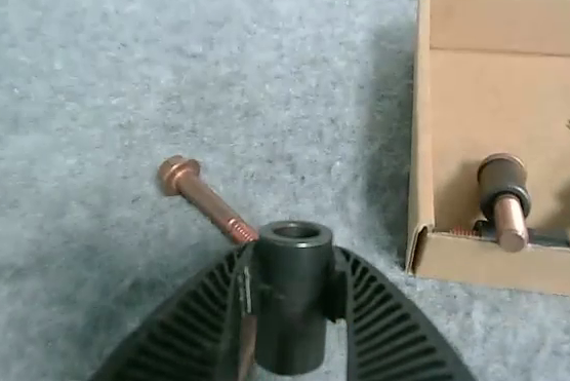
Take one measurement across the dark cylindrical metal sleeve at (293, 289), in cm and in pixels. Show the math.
Actual size: about 4.0 cm
Edges: (293, 221), (293, 374)
Apparent size = 374 - 221 = 153 px
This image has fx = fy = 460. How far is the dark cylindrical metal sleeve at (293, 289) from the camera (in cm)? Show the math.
Depth = focal length * actual size / apparent size = 460 * 4.0 / 153 = 12.0 cm
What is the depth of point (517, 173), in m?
0.190
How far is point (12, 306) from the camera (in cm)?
18.2
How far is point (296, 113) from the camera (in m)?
0.246
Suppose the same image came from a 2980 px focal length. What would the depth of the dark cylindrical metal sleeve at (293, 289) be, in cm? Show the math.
Depth = focal length * actual size / apparent size = 2980 * 4.0 / 153 = 77.9 cm
